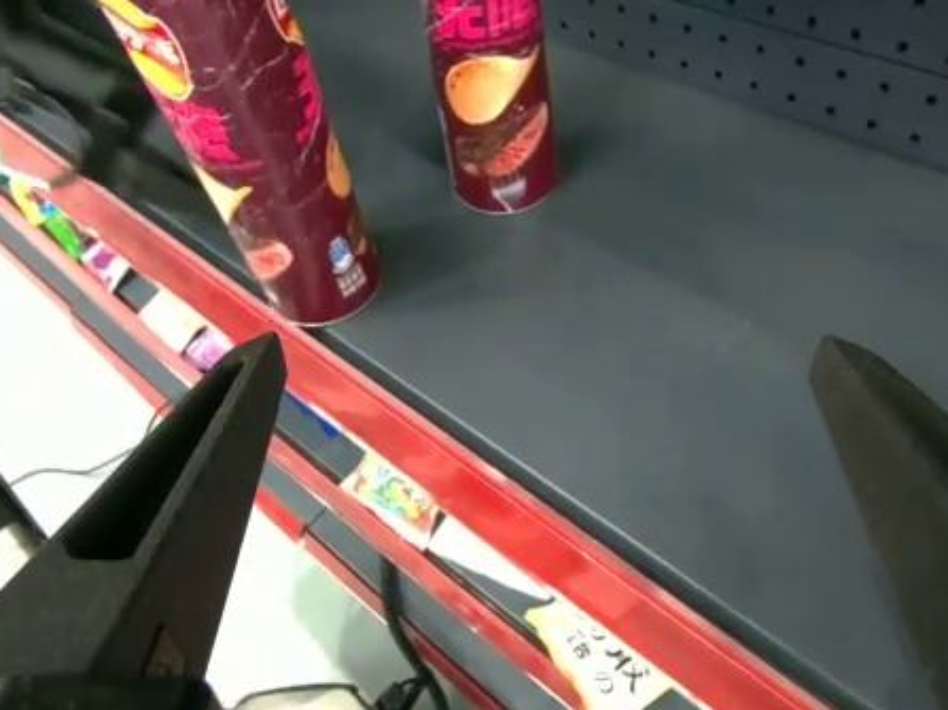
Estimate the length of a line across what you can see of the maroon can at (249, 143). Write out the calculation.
True size ≈ 5.9 cm
Endpoints: (198, 173), (321, 103)
Size in pixels = √((321 - 198)² + (173 - 103)²) = 142 px
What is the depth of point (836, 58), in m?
0.388
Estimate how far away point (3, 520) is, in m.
0.479
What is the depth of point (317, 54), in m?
0.529
